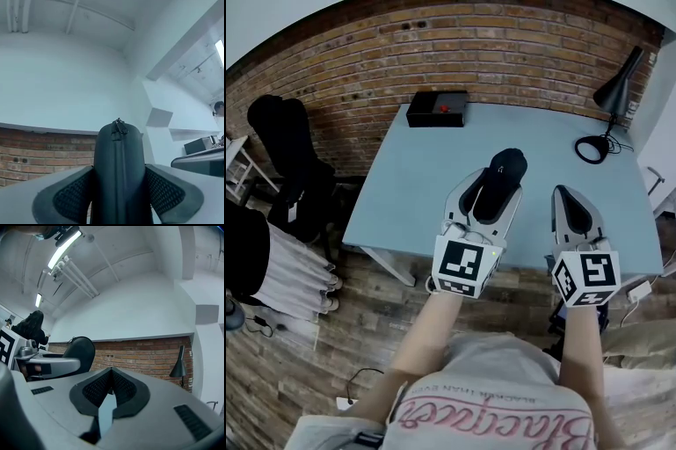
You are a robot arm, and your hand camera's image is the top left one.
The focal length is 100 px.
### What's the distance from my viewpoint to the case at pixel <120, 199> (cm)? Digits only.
6.6

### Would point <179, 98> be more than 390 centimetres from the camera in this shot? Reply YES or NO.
NO

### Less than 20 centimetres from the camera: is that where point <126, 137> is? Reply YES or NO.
YES

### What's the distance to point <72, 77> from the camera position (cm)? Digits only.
109.5

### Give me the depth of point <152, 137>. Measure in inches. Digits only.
40.9

